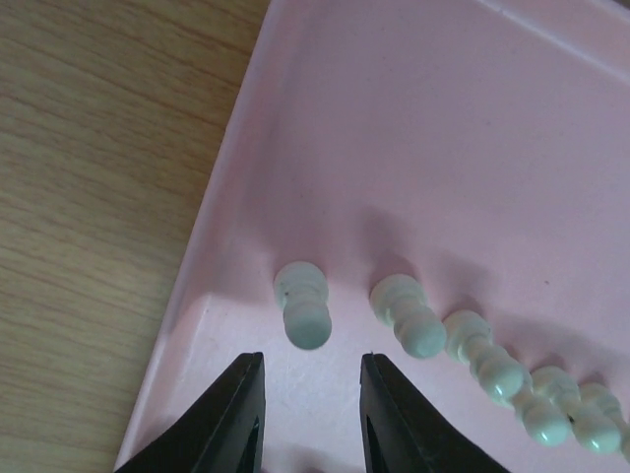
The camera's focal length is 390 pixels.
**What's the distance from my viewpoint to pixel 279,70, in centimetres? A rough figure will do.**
~10 centimetres.

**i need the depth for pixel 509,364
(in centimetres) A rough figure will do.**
~10 centimetres.

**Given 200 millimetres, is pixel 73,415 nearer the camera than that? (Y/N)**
Y.

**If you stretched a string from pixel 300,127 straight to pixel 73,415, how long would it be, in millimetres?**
~115 millimetres.

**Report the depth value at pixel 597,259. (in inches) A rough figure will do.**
~5 inches.

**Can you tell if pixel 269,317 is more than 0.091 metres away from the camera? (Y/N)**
Y.

